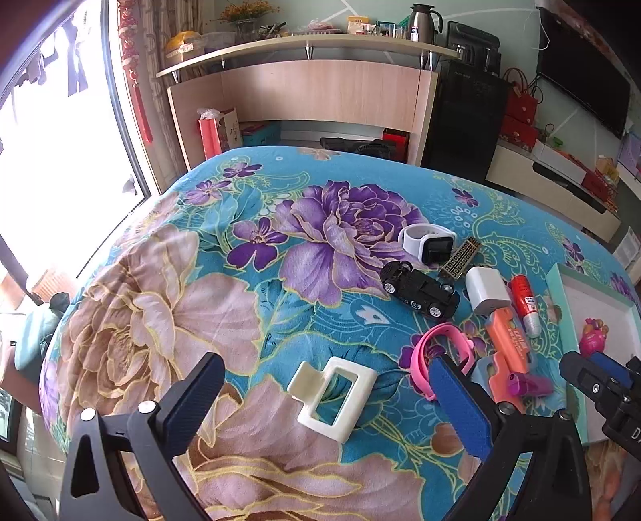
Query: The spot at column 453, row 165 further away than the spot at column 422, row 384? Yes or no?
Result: yes
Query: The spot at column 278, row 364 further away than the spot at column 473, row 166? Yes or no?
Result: no
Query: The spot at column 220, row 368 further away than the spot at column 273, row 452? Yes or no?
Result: no
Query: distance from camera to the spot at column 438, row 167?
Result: about 1.098 m
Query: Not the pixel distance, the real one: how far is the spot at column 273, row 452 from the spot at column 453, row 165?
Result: about 1.374 m
